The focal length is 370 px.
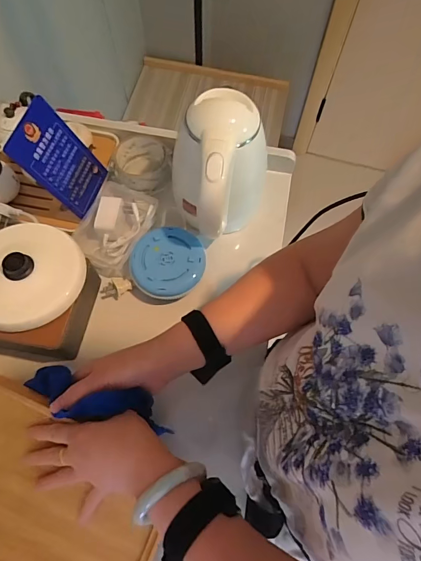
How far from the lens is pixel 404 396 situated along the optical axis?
0.194m

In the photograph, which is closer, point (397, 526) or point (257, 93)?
point (397, 526)

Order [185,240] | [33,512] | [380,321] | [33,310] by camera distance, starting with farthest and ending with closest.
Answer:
[185,240], [33,310], [33,512], [380,321]

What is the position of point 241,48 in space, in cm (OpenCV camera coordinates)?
(9.5, -70.3, 114.0)

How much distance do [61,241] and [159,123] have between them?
0.864m

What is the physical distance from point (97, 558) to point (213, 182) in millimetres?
428

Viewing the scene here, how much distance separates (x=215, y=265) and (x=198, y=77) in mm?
868

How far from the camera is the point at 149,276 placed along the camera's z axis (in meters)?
0.528

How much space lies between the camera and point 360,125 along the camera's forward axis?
4.893 feet

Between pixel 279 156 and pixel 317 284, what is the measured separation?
0.293 meters

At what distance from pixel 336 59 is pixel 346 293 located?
1.284 meters

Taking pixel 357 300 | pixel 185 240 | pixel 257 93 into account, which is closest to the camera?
pixel 357 300

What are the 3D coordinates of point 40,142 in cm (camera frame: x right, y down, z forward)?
(-22.5, -18.4, 50.2)

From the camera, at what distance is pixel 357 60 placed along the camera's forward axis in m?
1.278

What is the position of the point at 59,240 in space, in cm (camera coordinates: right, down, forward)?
(-20.4, -5.4, 50.9)

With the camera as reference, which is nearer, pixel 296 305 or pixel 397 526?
pixel 397 526

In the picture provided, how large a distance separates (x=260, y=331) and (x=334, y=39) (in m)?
1.184

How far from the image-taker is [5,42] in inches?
37.47

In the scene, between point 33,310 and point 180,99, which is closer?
point 33,310

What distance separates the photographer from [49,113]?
509 millimetres

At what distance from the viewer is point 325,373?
255mm

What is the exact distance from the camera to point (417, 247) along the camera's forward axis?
0.725 ft

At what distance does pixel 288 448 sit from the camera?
288 mm
